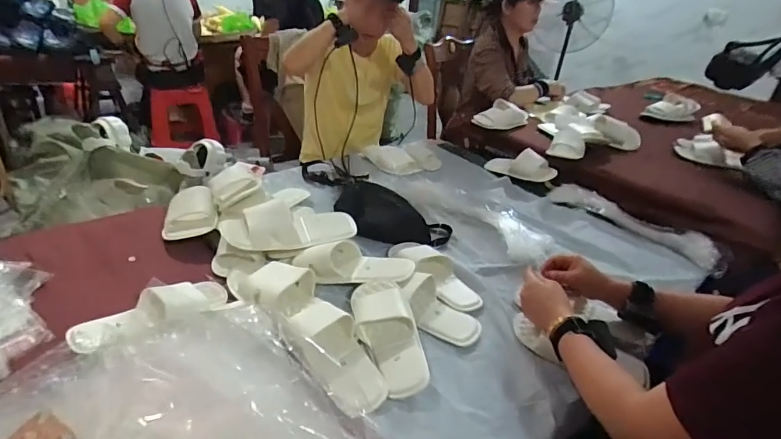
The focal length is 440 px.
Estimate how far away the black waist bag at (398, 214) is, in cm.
103.9
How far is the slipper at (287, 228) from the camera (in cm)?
91.4
